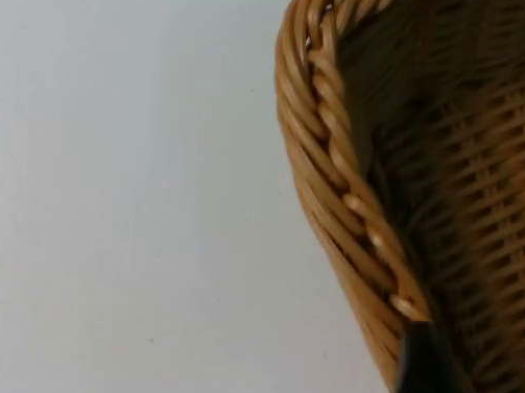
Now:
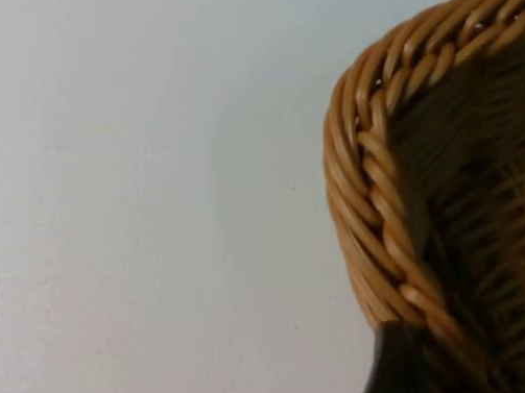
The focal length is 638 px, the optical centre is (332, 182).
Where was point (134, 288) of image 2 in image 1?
[90, 183]
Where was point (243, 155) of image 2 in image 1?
[204, 68]
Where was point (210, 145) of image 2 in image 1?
[172, 55]
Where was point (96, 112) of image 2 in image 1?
[61, 12]
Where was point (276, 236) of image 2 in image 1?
[231, 146]
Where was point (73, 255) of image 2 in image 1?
[31, 147]
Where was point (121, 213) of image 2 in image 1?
[81, 111]
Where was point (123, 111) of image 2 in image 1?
[88, 13]
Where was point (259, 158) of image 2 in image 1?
[219, 72]
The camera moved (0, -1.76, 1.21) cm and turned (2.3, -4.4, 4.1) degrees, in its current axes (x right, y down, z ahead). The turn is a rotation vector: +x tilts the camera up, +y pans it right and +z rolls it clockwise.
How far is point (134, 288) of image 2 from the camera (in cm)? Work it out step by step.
Same point in image 1: (90, 183)
Lens distortion: small
With the camera's turn undone = (90, 183) rotated by (-2.3, 4.4, -4.1) degrees = (146, 223)
Disparity in y = 223 - 288 = -65 px
Pixels from centre = 223 - 182 = 41 px
Depth = (focal length × move down - pixels from centre × move ahead) / disparity = (638 × (-1.76) - 41 × 1.21) / (-65) = (-1122.88 - 49.61) / (-65) = -1172.49 / (-65) = 18.0 cm
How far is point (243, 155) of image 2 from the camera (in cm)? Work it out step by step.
Same point in image 1: (204, 68)
Lens distortion: small
With the camera's turn undone = (204, 68) rotated by (-2.3, 4.4, -4.1) degrees = (248, 103)
Disparity in y = 103 - 155 = -52 px
Pixels from centre = 103 - 182 = -79 px
Depth = (focal length × move down - pixels from centre × move ahead) / disparity = (638 × (-1.76) - (-79) × 1.21) / (-52) = (-1122.88 - (-95.59)) / (-52) = -1027.29 / (-52) = 19.8 cm
